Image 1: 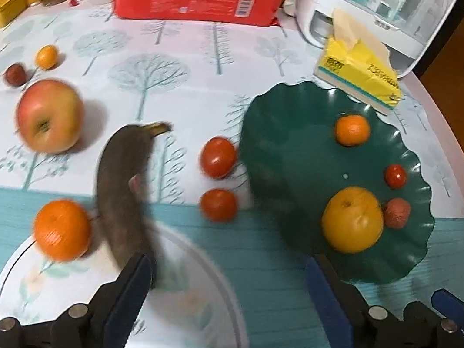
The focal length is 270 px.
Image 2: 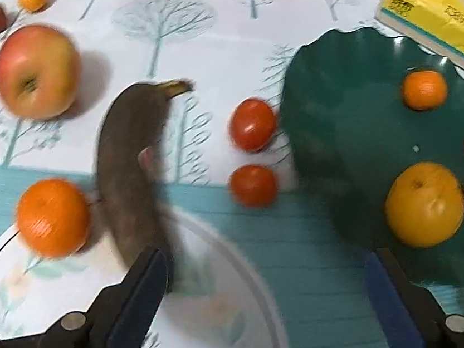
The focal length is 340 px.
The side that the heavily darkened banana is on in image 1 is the left.
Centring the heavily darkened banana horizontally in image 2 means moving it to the right.
